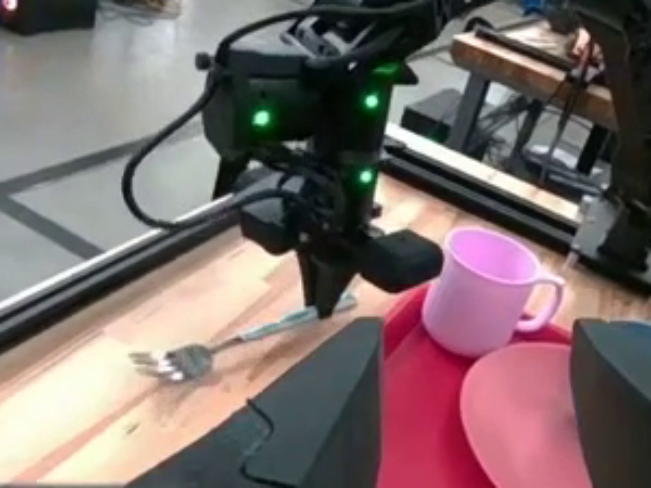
i need the depth for the fork @ [200, 358]

In this image, the depth of the fork @ [200, 358] is roughly 54.6 cm.

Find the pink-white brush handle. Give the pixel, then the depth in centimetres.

I can't tell, because I don't see any pink-white brush handle.

